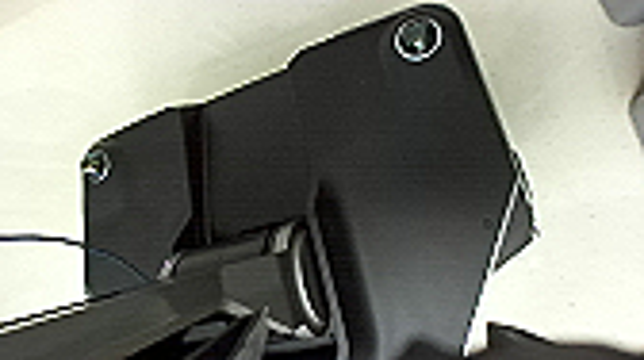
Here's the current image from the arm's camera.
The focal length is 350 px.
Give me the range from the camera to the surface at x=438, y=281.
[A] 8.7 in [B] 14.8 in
B
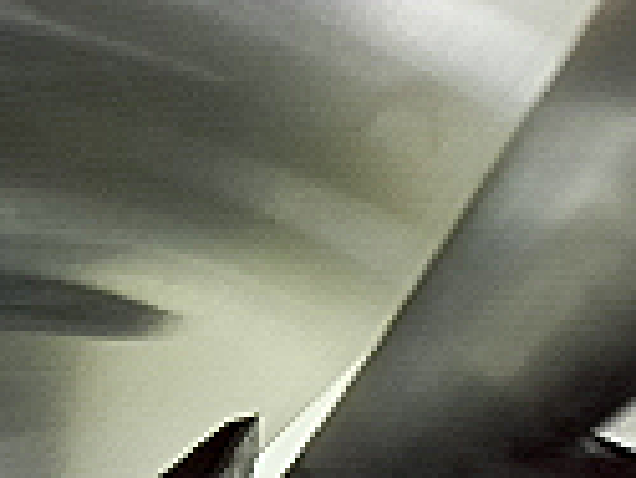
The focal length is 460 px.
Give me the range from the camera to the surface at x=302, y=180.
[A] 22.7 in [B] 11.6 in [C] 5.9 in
C
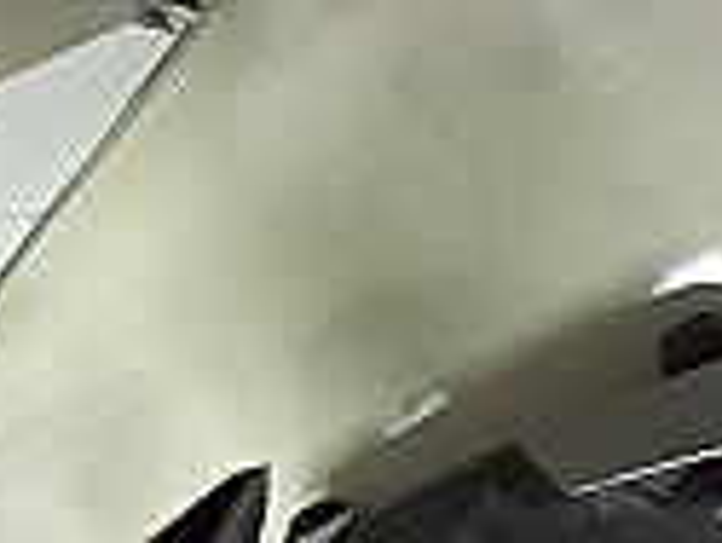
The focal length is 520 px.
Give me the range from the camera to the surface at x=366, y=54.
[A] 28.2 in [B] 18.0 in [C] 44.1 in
A
